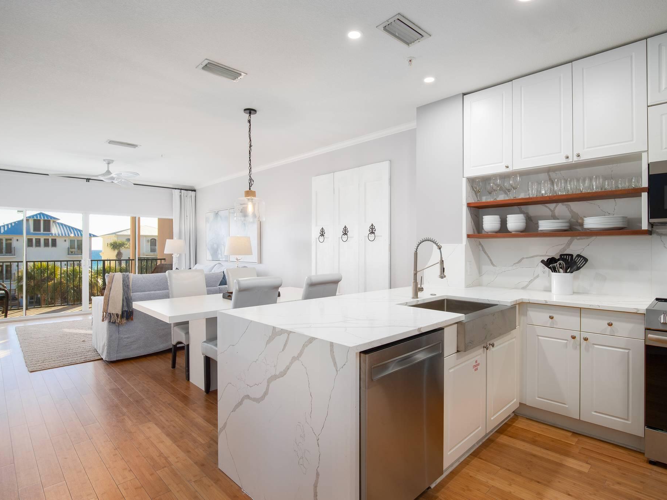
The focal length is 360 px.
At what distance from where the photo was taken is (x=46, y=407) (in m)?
2.98

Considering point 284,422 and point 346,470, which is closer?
point 346,470

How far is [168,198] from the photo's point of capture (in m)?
8.08

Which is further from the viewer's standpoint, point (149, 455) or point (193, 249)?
point (193, 249)

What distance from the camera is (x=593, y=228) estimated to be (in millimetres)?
2524

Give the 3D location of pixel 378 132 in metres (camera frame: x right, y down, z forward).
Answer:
(0.53, -1.38, 4.23)

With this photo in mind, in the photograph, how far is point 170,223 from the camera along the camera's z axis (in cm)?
921

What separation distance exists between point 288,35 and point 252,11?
29 centimetres

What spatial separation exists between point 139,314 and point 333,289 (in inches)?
97.3

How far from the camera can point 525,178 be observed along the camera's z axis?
3.07 m

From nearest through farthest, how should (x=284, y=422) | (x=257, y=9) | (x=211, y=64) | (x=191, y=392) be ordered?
1. (x=284, y=422)
2. (x=257, y=9)
3. (x=211, y=64)
4. (x=191, y=392)

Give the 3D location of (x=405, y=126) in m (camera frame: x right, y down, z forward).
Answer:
(0.79, -1.35, 3.94)

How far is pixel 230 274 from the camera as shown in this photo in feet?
15.6

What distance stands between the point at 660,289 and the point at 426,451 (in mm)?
2064

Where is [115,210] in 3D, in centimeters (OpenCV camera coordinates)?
(-431, -78, 741)

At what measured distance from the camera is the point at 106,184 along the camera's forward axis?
7.30 m

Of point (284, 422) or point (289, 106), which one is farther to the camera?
point (289, 106)

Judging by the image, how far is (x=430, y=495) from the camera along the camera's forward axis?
5.89 feet

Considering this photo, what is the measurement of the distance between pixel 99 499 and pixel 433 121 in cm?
356

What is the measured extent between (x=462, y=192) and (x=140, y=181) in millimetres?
6750

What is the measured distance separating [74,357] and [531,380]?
473 cm

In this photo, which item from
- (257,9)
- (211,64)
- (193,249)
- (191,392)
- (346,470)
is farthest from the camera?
(193,249)

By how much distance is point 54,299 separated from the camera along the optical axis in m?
7.36
